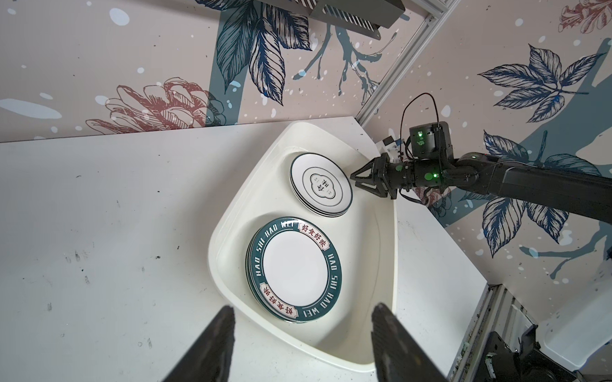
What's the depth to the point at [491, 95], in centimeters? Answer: Approx. 66.2 centimeters
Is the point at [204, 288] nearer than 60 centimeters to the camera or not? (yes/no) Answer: Yes
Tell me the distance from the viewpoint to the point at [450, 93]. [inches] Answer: Approx. 29.0 inches
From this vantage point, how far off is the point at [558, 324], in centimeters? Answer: Approx. 42.8 centimeters
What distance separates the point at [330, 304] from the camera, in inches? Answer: Approx. 16.7 inches
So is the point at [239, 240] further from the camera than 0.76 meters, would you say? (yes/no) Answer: No
